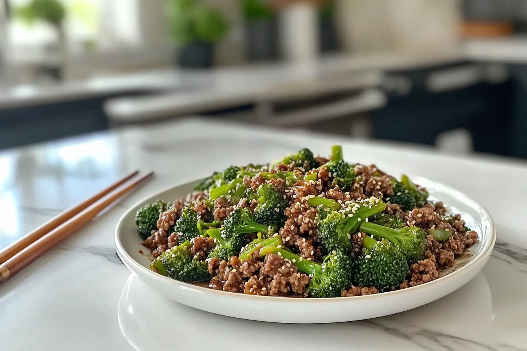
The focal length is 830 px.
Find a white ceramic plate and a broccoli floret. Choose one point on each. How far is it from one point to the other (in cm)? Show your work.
White ceramic plate: pixel (312, 305), depth: about 56.7 cm
Broccoli floret: pixel (320, 272), depth: about 60.3 cm
Gap in the image plane: about 1.9 cm
Depth gap = 60.3 - 56.7 = 3.6 cm
Distance = sqrt(gap in the image plane^2 + depth gap^2) = sqrt(1.9^2 + 3.6^2) = 4.1 cm
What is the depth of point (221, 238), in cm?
65.6
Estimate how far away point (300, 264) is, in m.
0.616
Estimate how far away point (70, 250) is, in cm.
76.3
